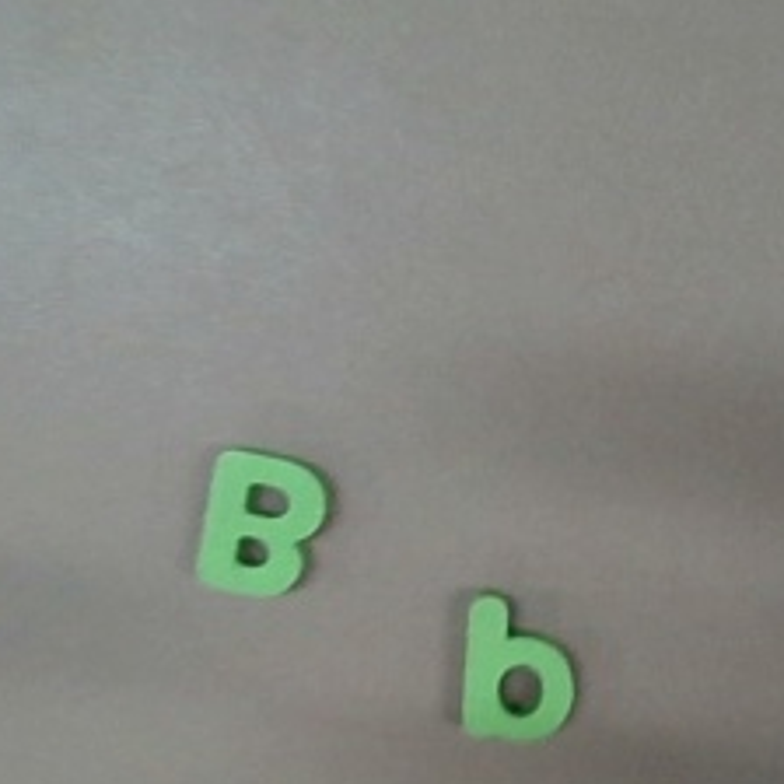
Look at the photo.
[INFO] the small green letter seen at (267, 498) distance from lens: 11.9 inches
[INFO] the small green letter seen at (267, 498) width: 0.9 inches
